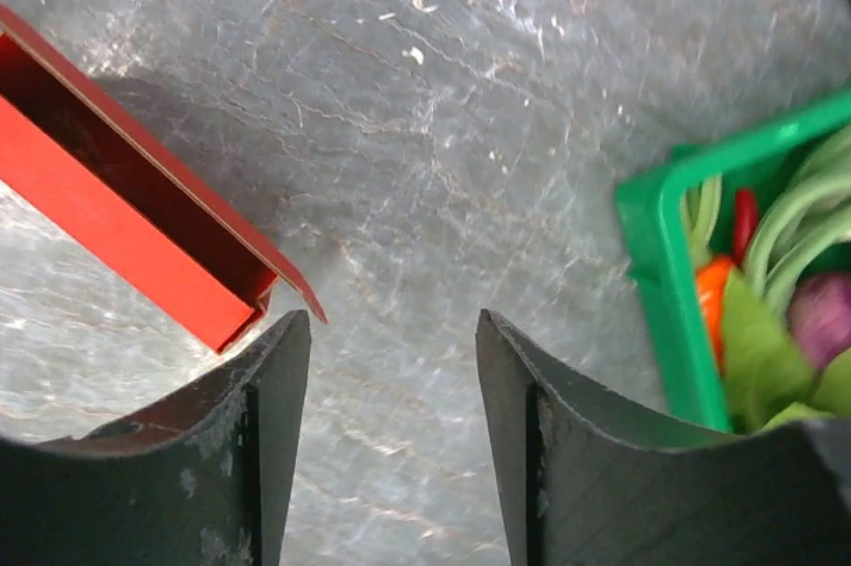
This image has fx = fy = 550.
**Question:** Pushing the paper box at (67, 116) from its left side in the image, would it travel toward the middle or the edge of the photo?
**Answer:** The middle

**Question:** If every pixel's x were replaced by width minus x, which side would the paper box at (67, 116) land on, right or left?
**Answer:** Right

